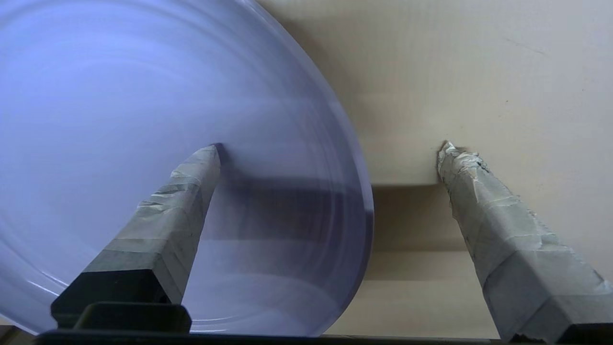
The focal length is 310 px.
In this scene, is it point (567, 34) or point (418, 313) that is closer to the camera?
point (567, 34)

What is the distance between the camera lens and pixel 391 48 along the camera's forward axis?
0.103 m

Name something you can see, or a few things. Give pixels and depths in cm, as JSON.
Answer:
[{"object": "bare counter", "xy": [479, 71], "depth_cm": 10.2}]

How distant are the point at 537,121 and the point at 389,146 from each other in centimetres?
5.1

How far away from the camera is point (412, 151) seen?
0.122 m

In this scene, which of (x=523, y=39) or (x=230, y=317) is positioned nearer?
(x=523, y=39)

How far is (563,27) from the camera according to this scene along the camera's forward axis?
94 mm

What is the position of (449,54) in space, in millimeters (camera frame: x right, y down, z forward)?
(46, -38, 101)

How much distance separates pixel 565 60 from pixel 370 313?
141 millimetres

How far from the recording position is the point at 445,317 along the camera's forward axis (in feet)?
0.542

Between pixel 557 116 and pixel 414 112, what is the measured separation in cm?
4.8

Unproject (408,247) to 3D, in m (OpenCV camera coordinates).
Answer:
(0.047, 0.035, 0.145)

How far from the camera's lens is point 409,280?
0.155 meters

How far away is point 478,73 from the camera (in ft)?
0.336

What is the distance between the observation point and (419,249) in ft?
0.475

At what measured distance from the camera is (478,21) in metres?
0.095

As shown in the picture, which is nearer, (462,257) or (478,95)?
(478,95)
